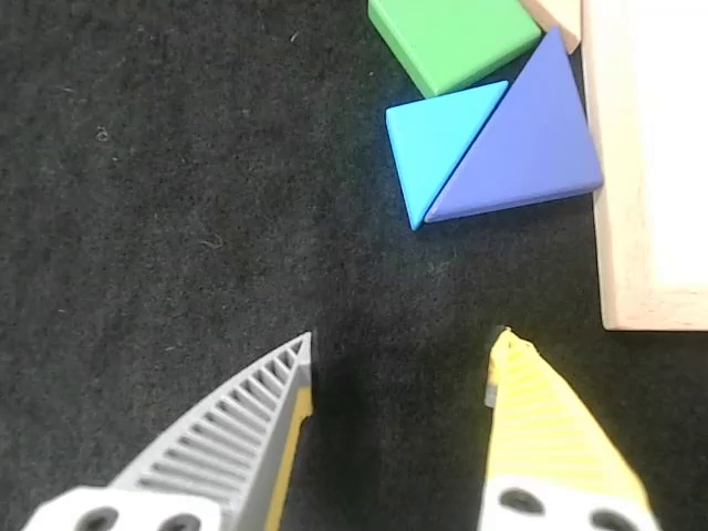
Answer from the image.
Taking 0.2 m as the threshold, is the blue triangle at column 438, row 142 beyond it from the camera? (Y/N)
Answer:
N
Is the surface at column 198, row 497 less than 0.14 m away from where the picture was taken? (Y/N)
Answer:
Y
What's the camera's distance to the surface at column 555, row 104? (in m)
Answer:
0.133 m or so.
So how far away from us is the surface at column 336, row 204 in this picture? (in m)
Answer:
0.143 m from the camera.
What distance is there between the blue triangle at column 438, row 142 and the surface at column 198, row 497? (in m)
Answer:
It comes to 0.100 m.
What is the distance between the surface at column 282, row 279 and the surface at column 40, row 96, measured point to point? (in m)
Answer:
Looks like 0.092 m.
depth from camera for the surface at column 354, row 343
(in m)
Answer:
Approximately 0.139 m.
Report the depth value at the surface at column 391, row 218. (in m)
Answer:
0.142 m from the camera.
